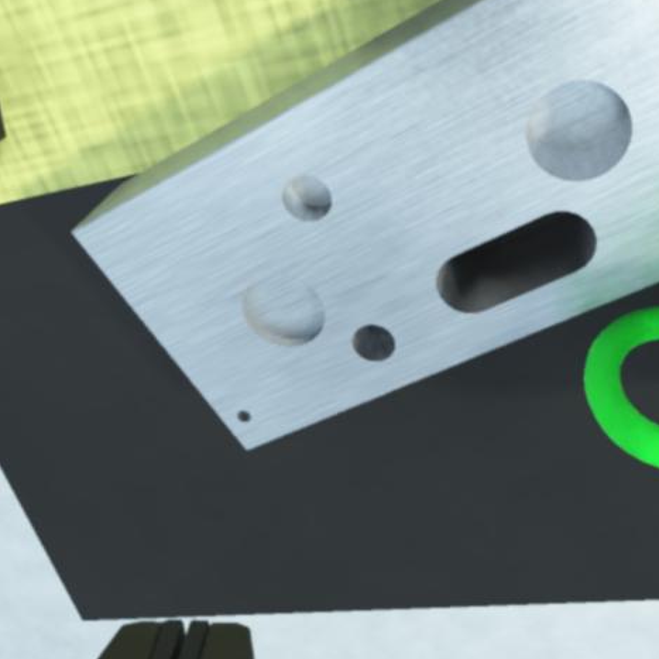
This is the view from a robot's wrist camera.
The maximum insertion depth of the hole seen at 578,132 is 0.023 metres.
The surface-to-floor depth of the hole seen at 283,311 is 0.005 metres.
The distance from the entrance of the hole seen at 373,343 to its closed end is 0.016 metres.
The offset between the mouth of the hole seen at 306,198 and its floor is 0.011 metres.
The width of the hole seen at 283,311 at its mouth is 0.026 metres.
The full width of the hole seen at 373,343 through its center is 0.014 metres.
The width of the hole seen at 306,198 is 0.014 metres.
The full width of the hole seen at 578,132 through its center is 0.028 metres.
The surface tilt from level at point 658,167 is 0 deg.
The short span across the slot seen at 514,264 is 0.020 metres.
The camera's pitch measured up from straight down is 34 deg.
